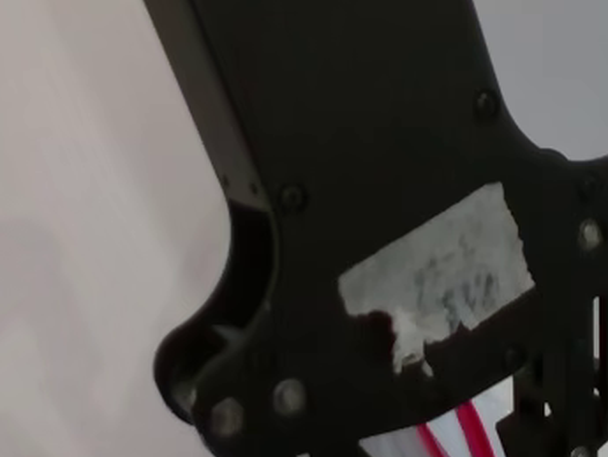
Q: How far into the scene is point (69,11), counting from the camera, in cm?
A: About 44.9 centimeters.
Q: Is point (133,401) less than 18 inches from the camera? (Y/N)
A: Y
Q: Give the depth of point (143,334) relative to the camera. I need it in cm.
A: Roughly 37.4 centimeters from the viewpoint.
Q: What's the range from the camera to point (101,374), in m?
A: The depth is 0.356 meters.
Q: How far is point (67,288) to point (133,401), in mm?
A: Just about 46 millimeters.
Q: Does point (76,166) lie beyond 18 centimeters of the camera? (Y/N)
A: Y
